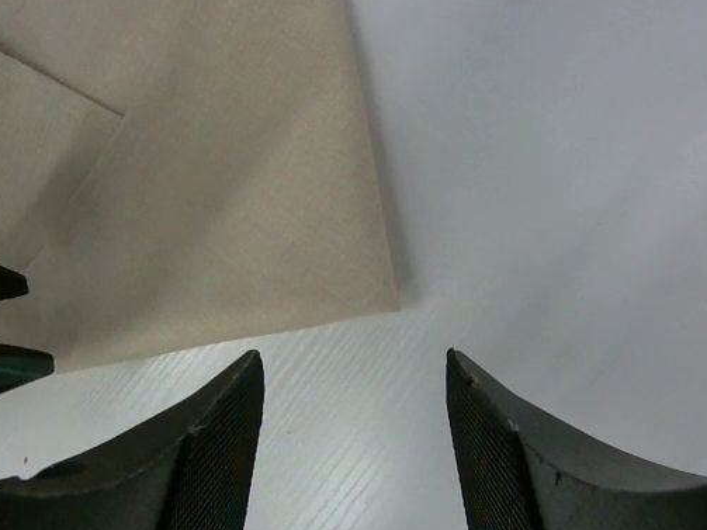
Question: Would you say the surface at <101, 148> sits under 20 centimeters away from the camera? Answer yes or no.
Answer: No

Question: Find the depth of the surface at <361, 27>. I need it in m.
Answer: 0.250 meters

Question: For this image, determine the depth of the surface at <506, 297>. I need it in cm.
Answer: 24.5 centimeters

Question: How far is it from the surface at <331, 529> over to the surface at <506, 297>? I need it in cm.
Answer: 14.0 centimeters

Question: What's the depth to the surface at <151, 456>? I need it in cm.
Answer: 7.9 centimeters

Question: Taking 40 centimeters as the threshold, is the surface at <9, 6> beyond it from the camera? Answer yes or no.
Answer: No

